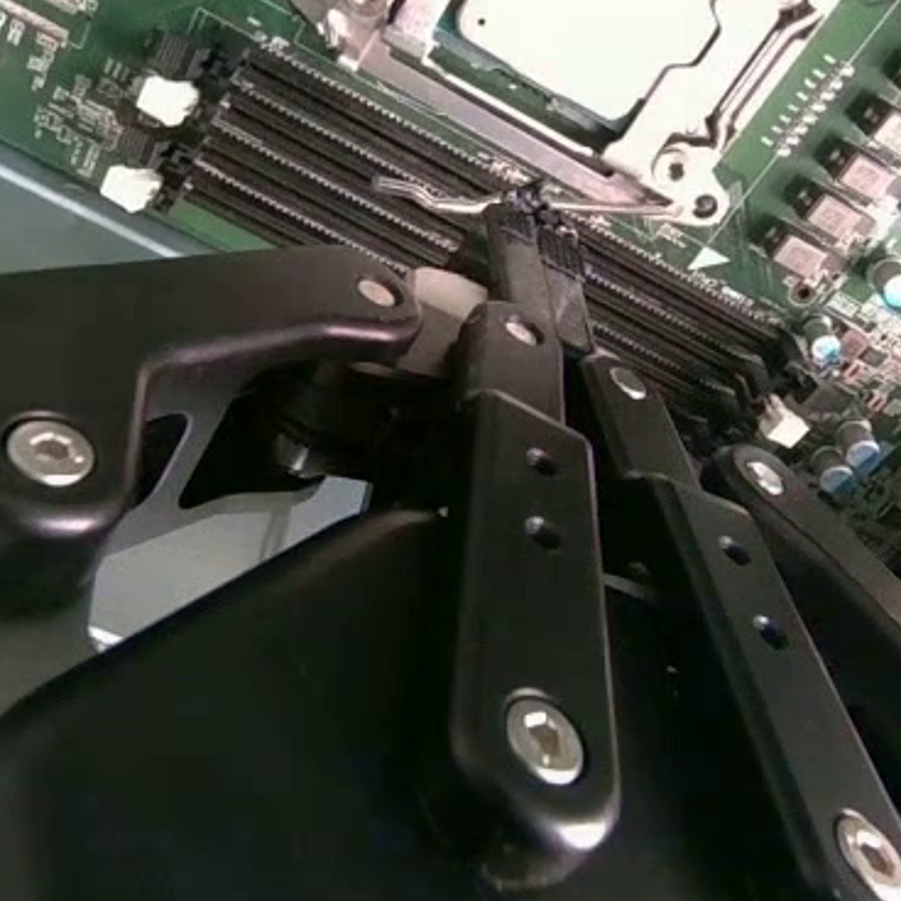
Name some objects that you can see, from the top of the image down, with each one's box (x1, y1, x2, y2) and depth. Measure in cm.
black RAM slot: [237, 51, 497, 196]; 19.7 cm
black RAM slot: [220, 88, 492, 196]; 20.1 cm
black RAM slot: [213, 108, 460, 245]; 20.4 cm
black RAM slot: [201, 137, 455, 264]; 20.7 cm
black RAM slot: [189, 157, 443, 272]; 20.5 cm
black RAM slot: [583, 228, 776, 348]; 21.2 cm
black RAM slot: [588, 267, 766, 387]; 22.1 cm
black RAM slot: [593, 318, 700, 402]; 22.7 cm
silver capacitor: [835, 419, 881, 470]; 22.6 cm
silver capacitor: [810, 448, 854, 495]; 23.0 cm

